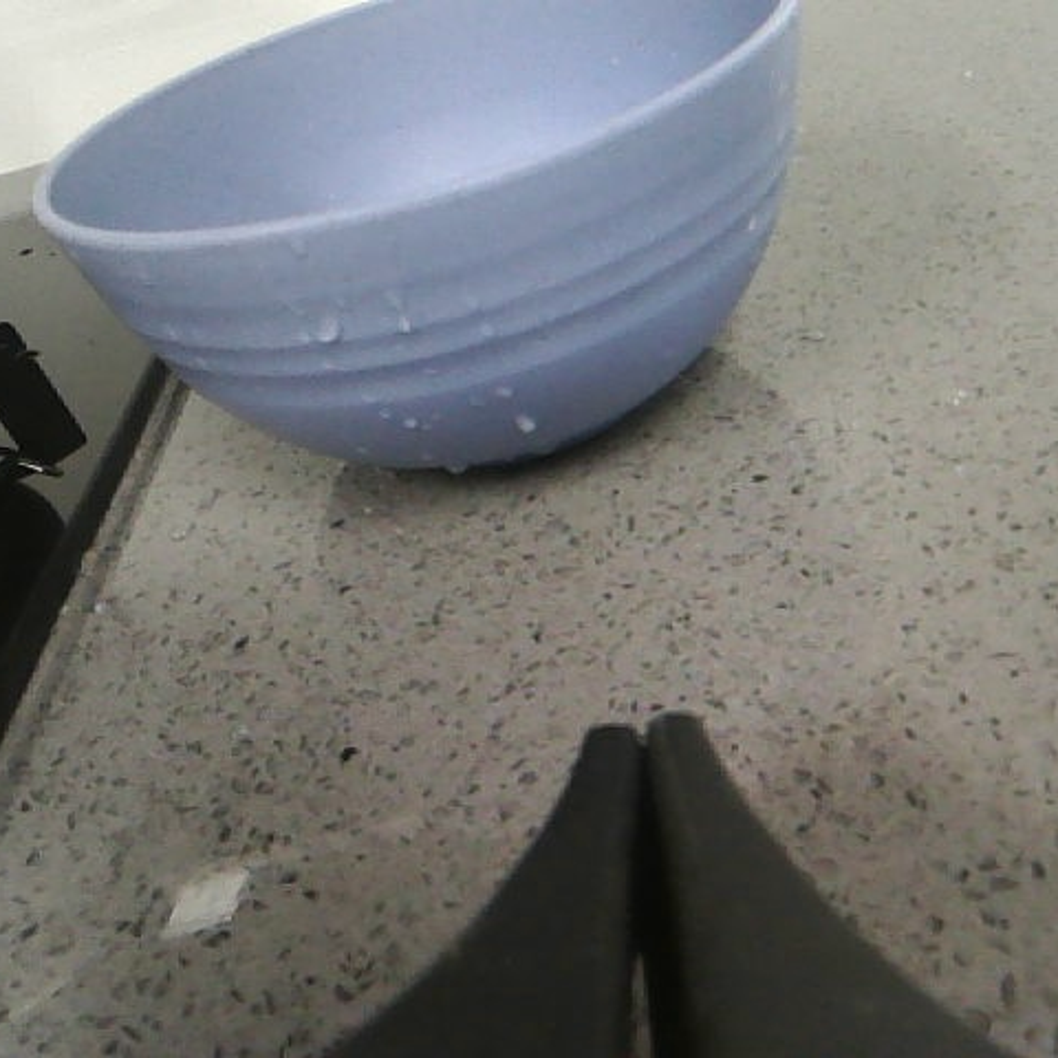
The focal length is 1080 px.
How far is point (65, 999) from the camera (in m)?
0.149
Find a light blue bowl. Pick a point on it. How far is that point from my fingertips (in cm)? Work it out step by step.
Where the fingertips would meet: at (658, 798), depth ≈ 11.7 cm
Light blue bowl: at (435, 219), depth ≈ 15.4 cm
Ahead = object depth - fingertip depth = 15.4 - 11.7 = 3.7 cm
Right of the fingertips ≈ -3.1 cm
Down from the fingertips ≈ -7.3 cm
Straight-line distance = sqrt(ahead^2 + right^2 + down^2) = sqrt(3.7^2 + (-3.1)^2 + (-7.3)^2) = 8.8 cm
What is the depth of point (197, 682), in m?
0.196
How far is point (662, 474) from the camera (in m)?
0.216
